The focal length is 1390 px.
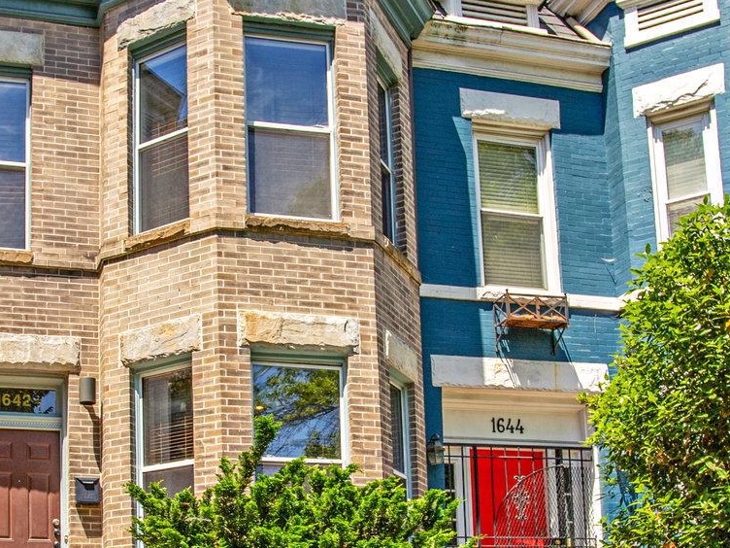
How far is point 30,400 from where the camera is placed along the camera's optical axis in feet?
45.0

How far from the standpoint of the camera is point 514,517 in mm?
15124

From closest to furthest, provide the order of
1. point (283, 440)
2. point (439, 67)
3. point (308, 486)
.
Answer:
point (308, 486)
point (283, 440)
point (439, 67)

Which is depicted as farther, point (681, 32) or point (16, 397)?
point (681, 32)

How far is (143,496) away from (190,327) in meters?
4.24

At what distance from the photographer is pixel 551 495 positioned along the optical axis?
15.4 metres

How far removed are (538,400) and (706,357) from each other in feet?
21.4

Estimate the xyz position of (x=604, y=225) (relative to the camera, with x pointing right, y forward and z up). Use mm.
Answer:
(2837, 16446, 567)

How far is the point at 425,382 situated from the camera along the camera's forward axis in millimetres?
14941

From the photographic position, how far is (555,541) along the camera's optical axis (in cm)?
1456

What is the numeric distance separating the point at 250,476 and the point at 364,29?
6.33 meters

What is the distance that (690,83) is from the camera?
1615 centimetres

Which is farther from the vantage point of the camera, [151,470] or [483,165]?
[483,165]

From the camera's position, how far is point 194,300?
12.9m

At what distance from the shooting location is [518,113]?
16.3 metres

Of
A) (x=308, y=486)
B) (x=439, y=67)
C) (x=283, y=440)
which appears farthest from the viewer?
(x=439, y=67)

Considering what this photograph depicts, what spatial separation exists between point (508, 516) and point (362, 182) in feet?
13.6

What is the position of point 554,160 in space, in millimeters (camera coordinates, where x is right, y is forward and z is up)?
(2244, 16414, 1335)

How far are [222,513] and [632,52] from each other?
10186mm

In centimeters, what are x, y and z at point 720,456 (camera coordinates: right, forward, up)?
(232, 901, -119)

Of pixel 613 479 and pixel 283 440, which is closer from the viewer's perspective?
pixel 613 479

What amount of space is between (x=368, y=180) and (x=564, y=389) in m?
3.55

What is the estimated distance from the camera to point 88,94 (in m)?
14.5
